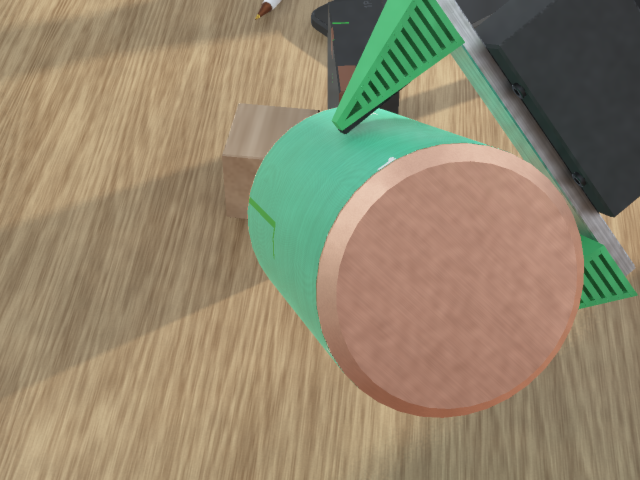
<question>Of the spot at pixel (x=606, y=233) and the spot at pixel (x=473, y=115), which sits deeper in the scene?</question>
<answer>the spot at pixel (x=473, y=115)</answer>
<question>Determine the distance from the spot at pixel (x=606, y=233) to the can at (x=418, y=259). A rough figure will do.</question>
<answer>about 91 millimeters</answer>
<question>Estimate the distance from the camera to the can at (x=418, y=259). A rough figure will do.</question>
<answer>about 283 millimeters</answer>
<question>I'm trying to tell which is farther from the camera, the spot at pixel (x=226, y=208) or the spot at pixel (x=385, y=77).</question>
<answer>the spot at pixel (x=226, y=208)</answer>
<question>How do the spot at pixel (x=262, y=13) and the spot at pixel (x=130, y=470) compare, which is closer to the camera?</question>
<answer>the spot at pixel (x=130, y=470)</answer>
